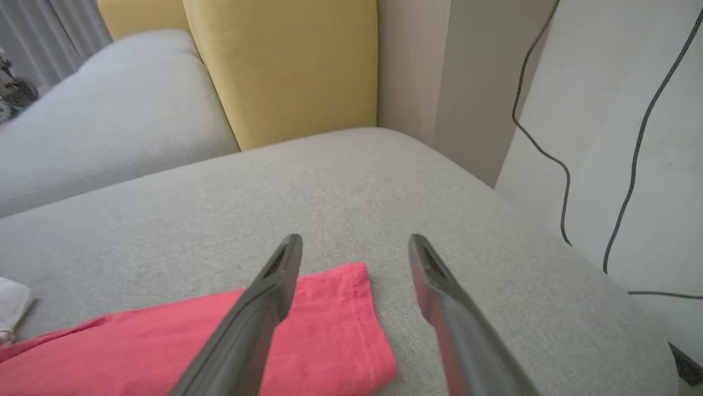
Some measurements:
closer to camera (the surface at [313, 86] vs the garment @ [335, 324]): garment @ [335, 324]
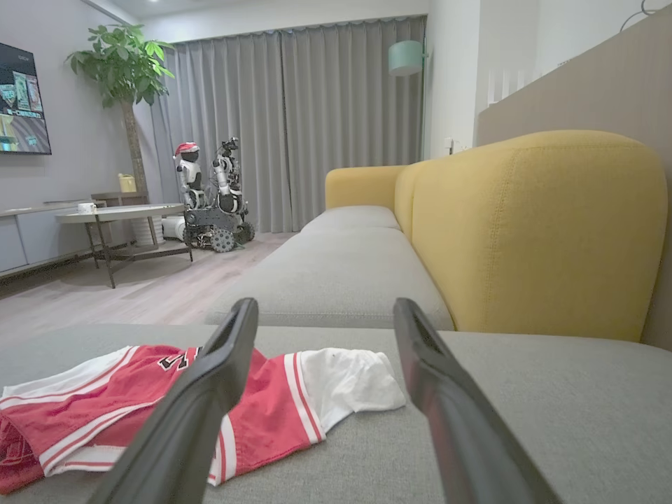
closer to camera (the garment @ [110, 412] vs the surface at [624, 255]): garment @ [110, 412]
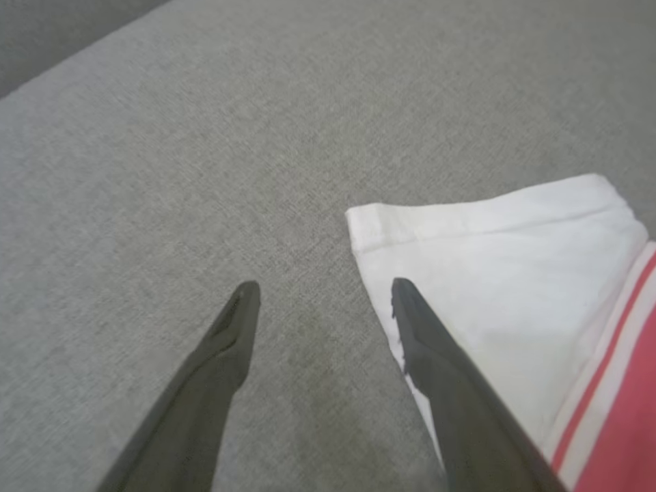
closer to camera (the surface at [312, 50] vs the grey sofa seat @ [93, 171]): grey sofa seat @ [93, 171]
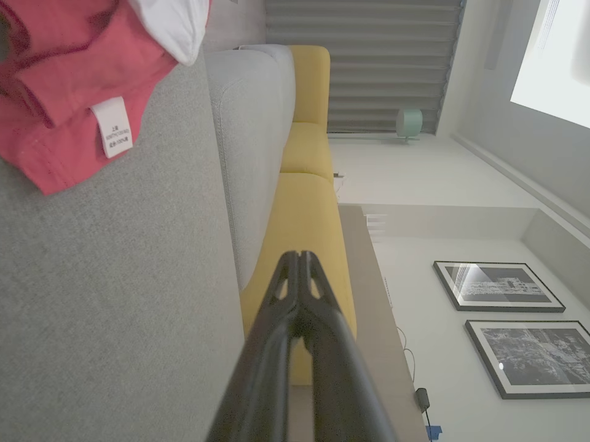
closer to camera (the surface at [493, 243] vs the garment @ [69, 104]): garment @ [69, 104]
